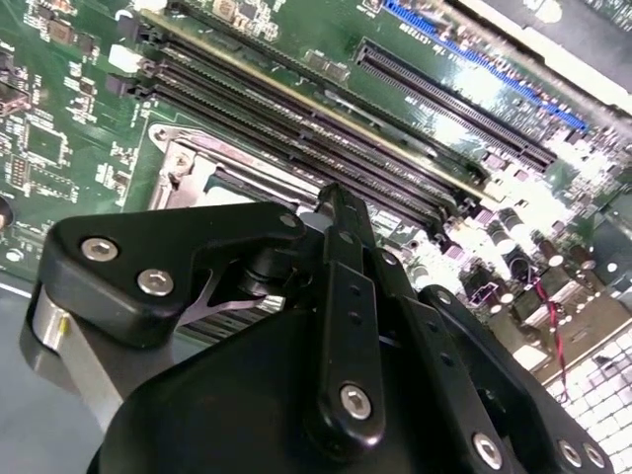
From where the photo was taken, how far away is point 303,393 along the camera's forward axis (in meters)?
0.07

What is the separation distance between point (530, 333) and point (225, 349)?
0.18m

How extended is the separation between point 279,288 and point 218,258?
0.081 feet

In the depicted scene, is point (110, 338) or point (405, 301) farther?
point (405, 301)

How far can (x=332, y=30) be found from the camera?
0.467 feet

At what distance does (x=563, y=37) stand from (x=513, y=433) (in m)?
0.09

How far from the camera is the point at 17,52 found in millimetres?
152

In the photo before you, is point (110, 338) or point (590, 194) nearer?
point (110, 338)

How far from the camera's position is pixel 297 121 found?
159 mm

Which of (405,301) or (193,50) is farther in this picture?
(193,50)

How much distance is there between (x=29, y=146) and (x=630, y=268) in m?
0.27

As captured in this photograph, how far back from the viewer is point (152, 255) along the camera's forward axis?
79 millimetres

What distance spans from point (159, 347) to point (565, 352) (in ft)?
0.62

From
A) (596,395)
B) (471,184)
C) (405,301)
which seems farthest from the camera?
(596,395)

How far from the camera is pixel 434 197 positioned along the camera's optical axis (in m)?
0.17

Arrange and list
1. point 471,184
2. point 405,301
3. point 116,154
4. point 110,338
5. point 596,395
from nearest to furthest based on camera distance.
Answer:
point 110,338, point 405,301, point 471,184, point 116,154, point 596,395

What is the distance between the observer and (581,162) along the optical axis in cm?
16.6

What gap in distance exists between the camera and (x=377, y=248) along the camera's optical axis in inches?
5.08

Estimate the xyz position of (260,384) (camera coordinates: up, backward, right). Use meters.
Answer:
(-0.026, -0.068, -0.010)

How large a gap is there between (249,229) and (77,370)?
0.159 feet

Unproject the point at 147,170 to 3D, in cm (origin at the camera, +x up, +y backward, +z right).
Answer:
(2.9, -17.7, -7.6)

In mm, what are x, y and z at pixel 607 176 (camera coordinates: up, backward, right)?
(25, -169, 128)

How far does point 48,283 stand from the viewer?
2.82 inches
